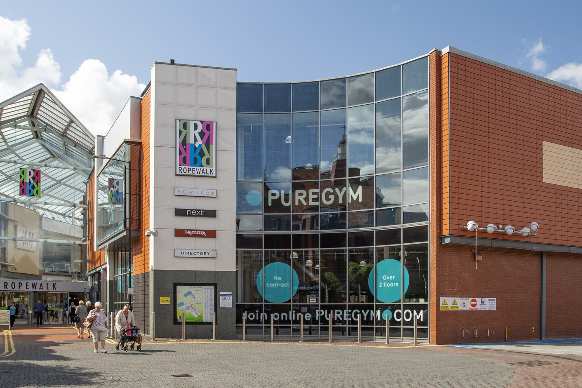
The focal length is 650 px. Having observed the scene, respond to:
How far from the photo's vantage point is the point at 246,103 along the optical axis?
1057 inches

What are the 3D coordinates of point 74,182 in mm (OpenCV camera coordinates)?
(-16879, -893, 51601)

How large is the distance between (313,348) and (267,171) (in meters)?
8.28

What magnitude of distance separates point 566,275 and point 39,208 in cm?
3984

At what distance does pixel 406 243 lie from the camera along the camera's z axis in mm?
23591

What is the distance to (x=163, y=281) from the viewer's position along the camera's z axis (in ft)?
82.1

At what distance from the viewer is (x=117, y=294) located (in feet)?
113

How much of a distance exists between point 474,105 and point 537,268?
6962 mm

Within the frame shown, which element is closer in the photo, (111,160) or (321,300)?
(321,300)

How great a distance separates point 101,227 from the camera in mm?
35298

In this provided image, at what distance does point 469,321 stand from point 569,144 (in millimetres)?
9051

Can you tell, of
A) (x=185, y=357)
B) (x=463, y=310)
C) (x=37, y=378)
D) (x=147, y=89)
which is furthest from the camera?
(x=147, y=89)

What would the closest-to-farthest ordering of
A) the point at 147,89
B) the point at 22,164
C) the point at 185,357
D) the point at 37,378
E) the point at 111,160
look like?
the point at 37,378 → the point at 185,357 → the point at 147,89 → the point at 111,160 → the point at 22,164

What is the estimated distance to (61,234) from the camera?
52665 millimetres

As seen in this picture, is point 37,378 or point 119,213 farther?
point 119,213

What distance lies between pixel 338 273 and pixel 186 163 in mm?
7322

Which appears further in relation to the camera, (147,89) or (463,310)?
(147,89)

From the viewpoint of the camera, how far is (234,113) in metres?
26.3

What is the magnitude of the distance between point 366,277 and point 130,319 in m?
8.84

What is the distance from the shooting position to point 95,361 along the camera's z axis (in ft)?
54.6

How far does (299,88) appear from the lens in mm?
26538

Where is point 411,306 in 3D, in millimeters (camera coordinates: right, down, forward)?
(4282, 4008, 23194)

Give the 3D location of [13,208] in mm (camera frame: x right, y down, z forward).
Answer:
(-20135, 1023, 48331)
